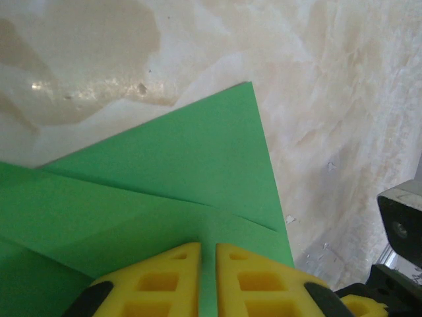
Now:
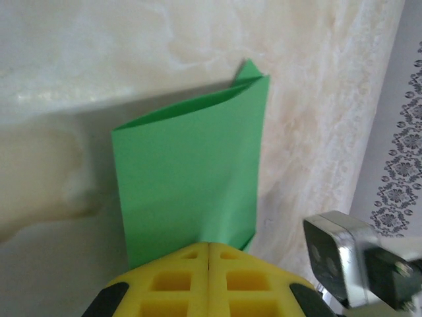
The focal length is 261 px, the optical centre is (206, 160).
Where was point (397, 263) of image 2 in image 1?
out of view
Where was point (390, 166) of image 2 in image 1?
out of view
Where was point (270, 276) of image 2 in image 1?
on the gripper
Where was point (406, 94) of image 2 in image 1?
out of view
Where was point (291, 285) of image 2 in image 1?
on the gripper
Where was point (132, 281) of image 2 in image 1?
on the gripper
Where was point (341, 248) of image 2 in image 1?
out of view
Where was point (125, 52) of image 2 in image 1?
out of view
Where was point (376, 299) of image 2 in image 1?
out of view
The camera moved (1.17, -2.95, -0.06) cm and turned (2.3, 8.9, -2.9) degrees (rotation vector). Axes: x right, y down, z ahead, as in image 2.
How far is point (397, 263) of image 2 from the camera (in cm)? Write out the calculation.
In image 1: out of view, so can't triangulate
Depth ~ 11.5 cm
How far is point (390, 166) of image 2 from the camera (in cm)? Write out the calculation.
In image 1: out of view, so can't triangulate
Depth ~ 54.3 cm
